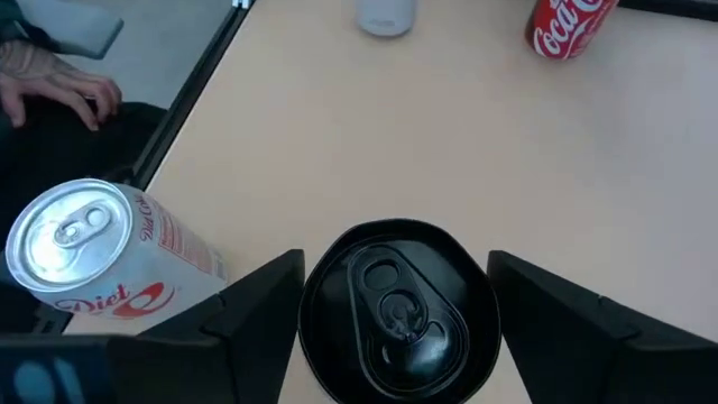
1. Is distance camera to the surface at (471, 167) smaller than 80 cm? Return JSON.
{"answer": true}
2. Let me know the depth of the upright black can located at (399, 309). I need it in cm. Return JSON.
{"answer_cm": 9.2}
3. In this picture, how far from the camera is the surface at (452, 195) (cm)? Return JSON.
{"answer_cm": 31.0}
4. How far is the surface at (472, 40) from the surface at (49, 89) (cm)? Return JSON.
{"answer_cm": 58.2}
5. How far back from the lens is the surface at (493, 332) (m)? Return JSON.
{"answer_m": 0.093}
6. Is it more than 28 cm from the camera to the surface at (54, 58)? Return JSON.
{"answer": true}
